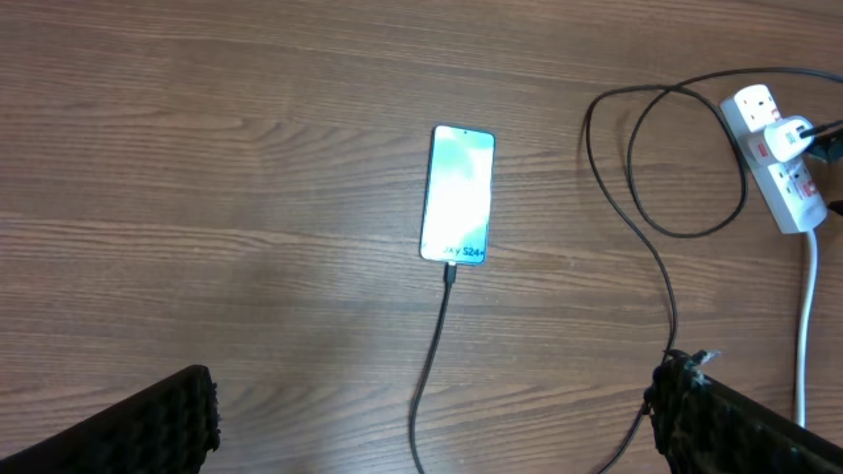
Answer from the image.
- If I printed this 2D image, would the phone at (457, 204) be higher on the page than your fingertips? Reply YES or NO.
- YES
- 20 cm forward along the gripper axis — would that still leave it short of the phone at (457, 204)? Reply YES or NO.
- YES
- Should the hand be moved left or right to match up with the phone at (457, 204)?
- Right!
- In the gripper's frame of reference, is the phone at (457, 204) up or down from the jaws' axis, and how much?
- Down: 11.0 cm
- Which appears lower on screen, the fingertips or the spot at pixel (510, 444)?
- The spot at pixel (510, 444)
